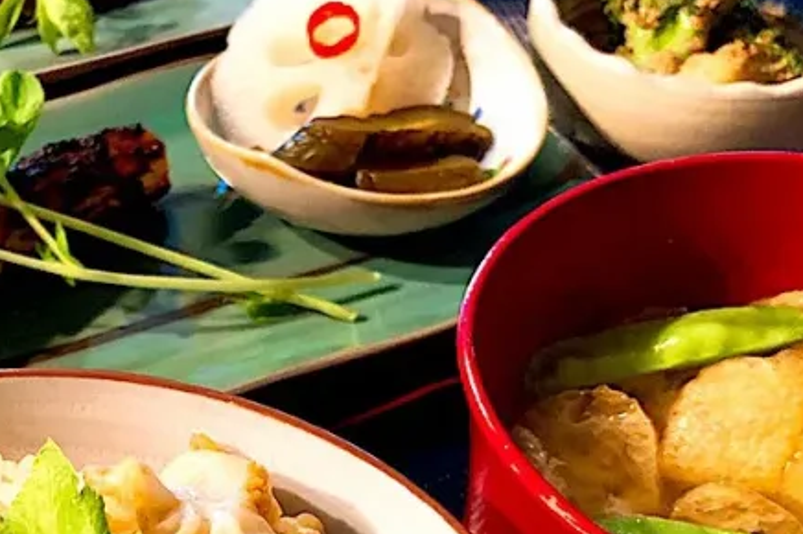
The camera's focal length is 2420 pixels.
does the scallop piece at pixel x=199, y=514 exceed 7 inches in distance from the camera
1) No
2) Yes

2)

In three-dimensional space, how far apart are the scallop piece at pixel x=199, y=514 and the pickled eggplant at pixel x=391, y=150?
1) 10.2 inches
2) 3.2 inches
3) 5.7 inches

3)

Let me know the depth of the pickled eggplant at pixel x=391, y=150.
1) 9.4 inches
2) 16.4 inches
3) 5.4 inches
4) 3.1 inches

2)

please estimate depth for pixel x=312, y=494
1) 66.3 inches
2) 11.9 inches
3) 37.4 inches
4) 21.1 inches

2)

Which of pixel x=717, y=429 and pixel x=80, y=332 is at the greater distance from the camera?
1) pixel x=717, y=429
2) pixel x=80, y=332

2)

